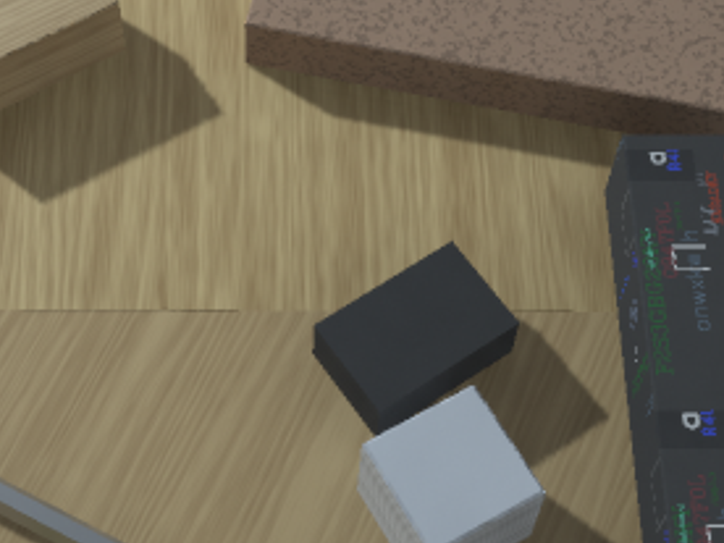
If you measured straight from the block at 449,489 to the spot at 507,457 with a ruler, what would you get? A rough figure will do. -> 2cm
Is the spot at 596,132 or the block at 449,489 the nearer one? -> the block at 449,489
From the camera, how far is the spot at 431,38? A rough figure will do. -> 60cm
What's the distance to the spot at 533,418 from the camera position? A rough figure will do. -> 56cm
need distance the spot at 683,337 to the spot at 397,365
A rough figure will do. -> 9cm
How far is the spot at 643,523 from me, looking through this camera? A rough figure will do. -> 54cm
